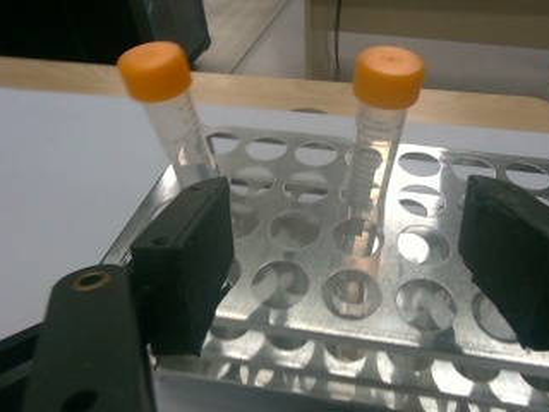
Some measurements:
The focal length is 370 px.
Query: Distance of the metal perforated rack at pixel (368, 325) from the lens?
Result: 98 mm or so.
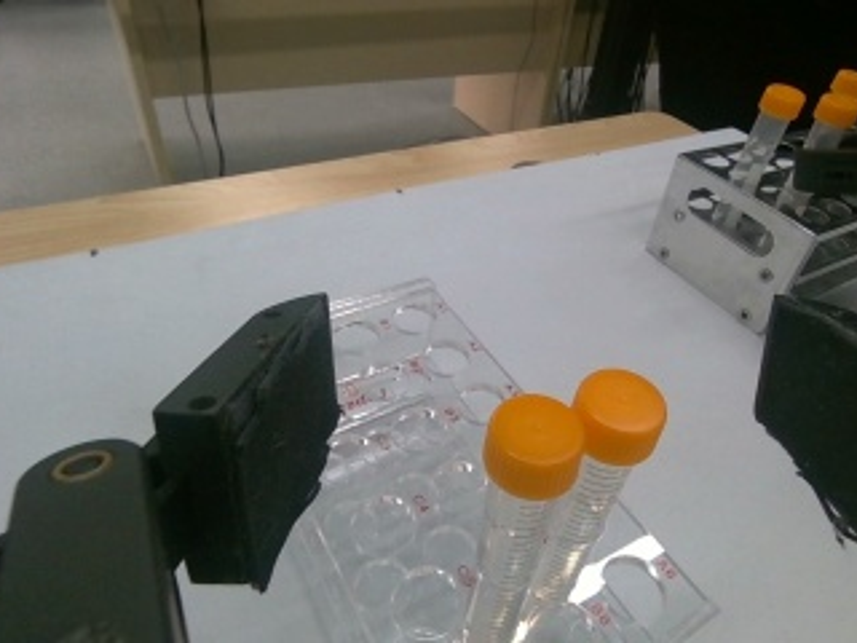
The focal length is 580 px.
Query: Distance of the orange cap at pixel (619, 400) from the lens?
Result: 131 mm or so.
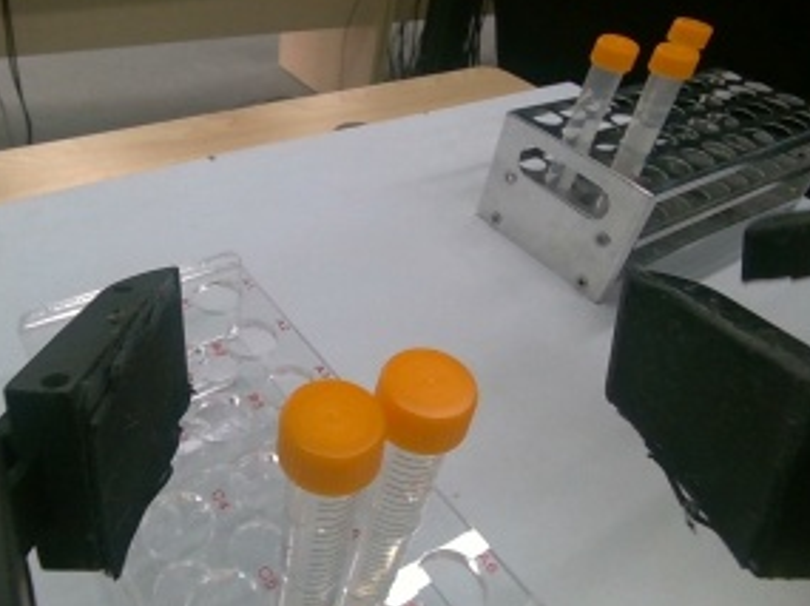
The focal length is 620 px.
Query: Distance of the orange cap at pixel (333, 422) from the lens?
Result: 116 mm or so.
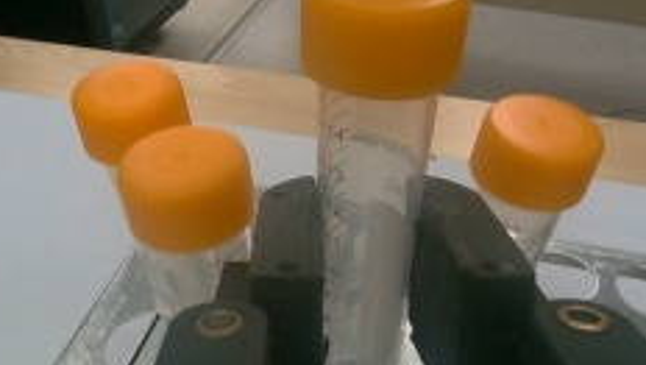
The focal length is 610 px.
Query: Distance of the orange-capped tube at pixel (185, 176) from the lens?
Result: 92 mm or so.
